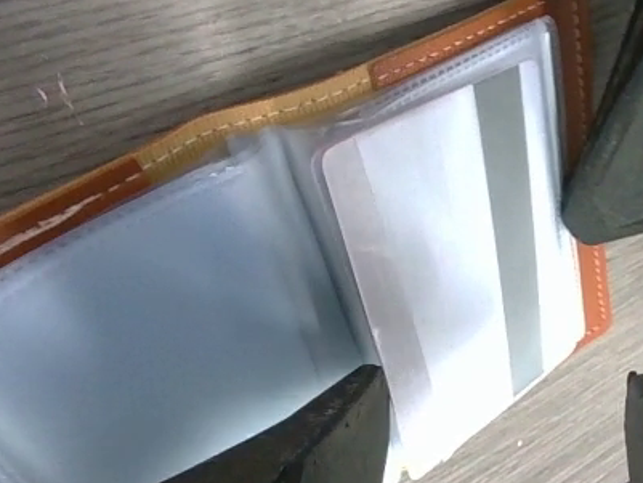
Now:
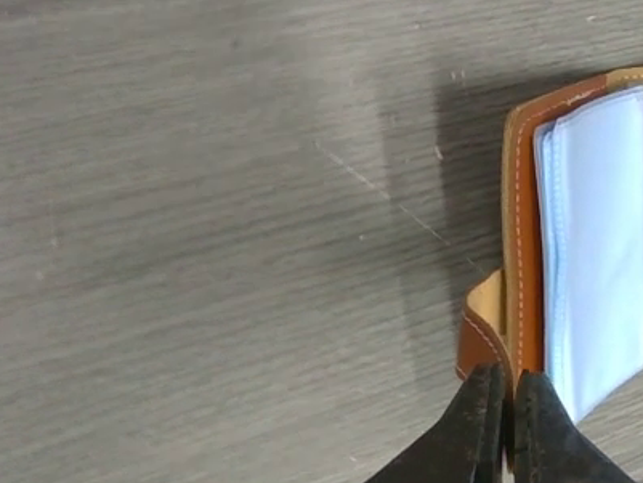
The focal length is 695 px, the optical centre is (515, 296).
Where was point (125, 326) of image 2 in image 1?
out of view
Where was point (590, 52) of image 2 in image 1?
[312, 25]
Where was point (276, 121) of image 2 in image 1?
out of view
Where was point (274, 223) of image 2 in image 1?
out of view
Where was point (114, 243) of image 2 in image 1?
out of view
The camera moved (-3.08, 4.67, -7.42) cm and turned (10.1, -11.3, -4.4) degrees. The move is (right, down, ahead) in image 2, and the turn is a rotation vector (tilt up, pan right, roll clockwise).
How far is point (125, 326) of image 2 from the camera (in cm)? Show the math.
Match in image 1: out of view, so can't triangulate
Depth by eye ≈ 18.4 cm
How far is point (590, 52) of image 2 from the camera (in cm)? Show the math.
Match in image 1: (312, 25)
Lens distortion: small
Corrected for the turn = (312, 25) rotated by (-10.1, 11.3, 4.4) degrees = (476, 157)
Disparity in x = 476 − 590 = -114 px
Pixels from centre = 476 − 515 = -39 px
Depth = (focal length × move right − pixels from centre × move ahead) ÷ disparity = (695 × (-3.08) − (-39) × (-7.42)) ÷ (-114) = (-2140.6 − 289.38) ÷ (-114) = -2429.98 ÷ (-114) = 21.3 cm
